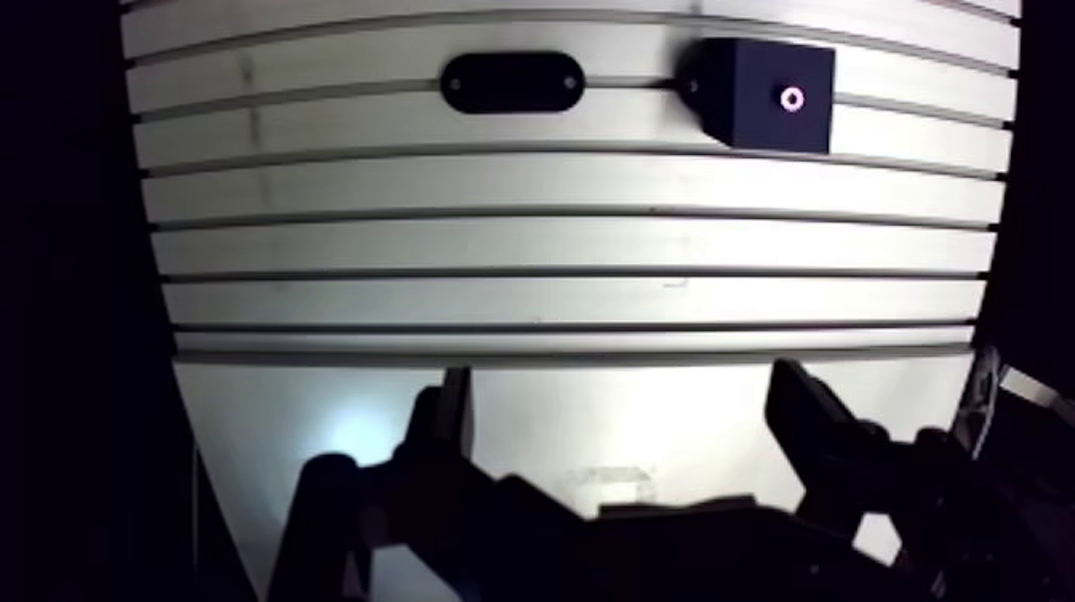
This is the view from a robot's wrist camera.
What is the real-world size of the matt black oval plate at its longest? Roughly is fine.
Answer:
Roughly 10 cm.
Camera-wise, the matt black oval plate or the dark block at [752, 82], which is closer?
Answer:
The dark block is in front.
